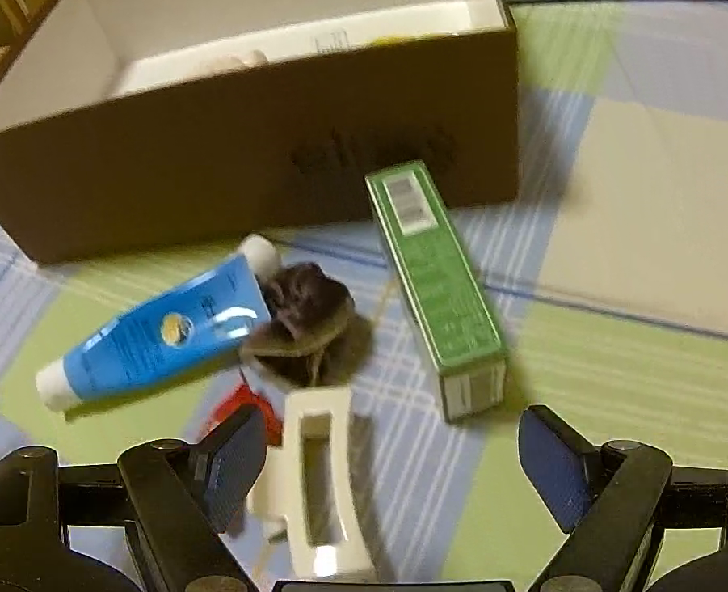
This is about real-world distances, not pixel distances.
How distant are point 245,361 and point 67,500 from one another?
0.783 ft

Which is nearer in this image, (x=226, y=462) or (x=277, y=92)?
(x=226, y=462)

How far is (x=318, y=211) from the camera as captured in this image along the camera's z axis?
1.160ft

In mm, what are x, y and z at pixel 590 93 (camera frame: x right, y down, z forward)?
(159, -142, 389)

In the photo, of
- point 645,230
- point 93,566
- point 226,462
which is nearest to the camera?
point 93,566

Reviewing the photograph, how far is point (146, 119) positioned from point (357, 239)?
0.139 m

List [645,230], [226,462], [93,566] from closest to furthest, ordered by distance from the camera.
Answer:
[93,566] → [226,462] → [645,230]

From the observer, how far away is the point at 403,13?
0.484m

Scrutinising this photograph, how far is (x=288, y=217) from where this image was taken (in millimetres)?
358

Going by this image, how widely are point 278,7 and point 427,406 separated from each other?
37.9 cm

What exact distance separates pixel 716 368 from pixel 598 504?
0.234m

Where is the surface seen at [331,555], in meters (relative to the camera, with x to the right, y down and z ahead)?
(-0.014, 0.103, 0.224)

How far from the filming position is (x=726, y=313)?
27.7 cm

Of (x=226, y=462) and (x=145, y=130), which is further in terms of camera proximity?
(x=145, y=130)

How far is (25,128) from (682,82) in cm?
43.7

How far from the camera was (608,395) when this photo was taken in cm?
26.9

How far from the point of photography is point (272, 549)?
0.842ft

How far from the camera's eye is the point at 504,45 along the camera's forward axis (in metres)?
0.256

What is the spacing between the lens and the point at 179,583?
0.200ft

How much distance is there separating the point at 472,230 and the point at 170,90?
7.16 inches

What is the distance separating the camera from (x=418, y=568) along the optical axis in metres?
0.241

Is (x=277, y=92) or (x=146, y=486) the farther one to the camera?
(x=277, y=92)

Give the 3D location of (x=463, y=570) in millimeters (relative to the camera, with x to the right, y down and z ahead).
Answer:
(41, 117, 237)
